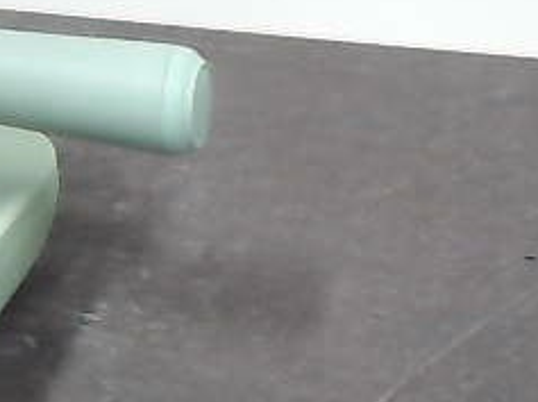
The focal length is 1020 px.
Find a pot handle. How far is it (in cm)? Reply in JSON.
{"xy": [130, 94], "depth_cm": 28.8}
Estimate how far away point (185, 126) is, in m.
0.290
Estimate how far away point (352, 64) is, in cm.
67.0
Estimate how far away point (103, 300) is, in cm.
40.4
